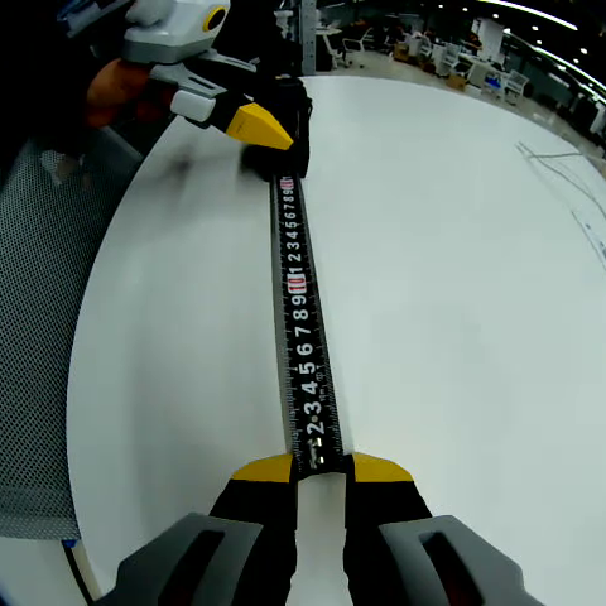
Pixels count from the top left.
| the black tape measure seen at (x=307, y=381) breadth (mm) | 24 |
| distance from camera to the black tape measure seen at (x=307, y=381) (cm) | 12 |
